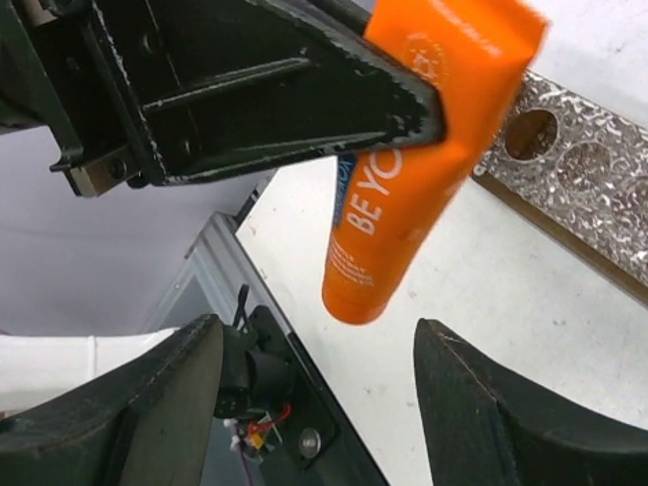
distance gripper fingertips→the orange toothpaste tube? 8.3 cm
